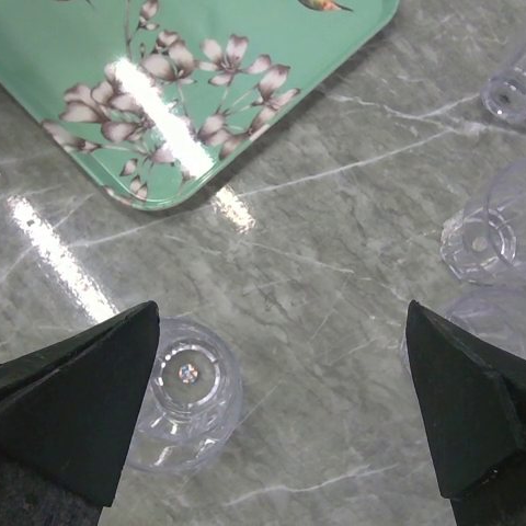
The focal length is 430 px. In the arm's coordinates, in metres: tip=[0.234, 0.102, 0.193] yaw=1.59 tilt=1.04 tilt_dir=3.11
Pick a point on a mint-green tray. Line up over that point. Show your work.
Mint-green tray: at (153, 90)
Where the gripper would land: (270, 325)
Error right in the image ≈ -0.096 m
Error up in the image ≈ 0.188 m
Image right, in the arm's axes = (cos(yaw), sin(yaw)) = (cos(1.59), sin(1.59)) = (-0.019, 1.000)
Image up, in the arm's axes = (-sin(yaw), cos(yaw)) = (-1.000, -0.019)
Move = error right × image right + error up × image up = -0.096 × (-0.019, 1.000) + 0.188 × (-1.000, -0.019) = (-0.186, -0.100) m
Target = tip + move = (0.234, 0.102) + (-0.186, -0.100) = (0.048, 0.002) m
Length of the move = √((-0.186)² + (-0.100)²) = 0.211 m
Lined up to begin with (within 0.02 m)? 0.211 ≥ 0.02, so no
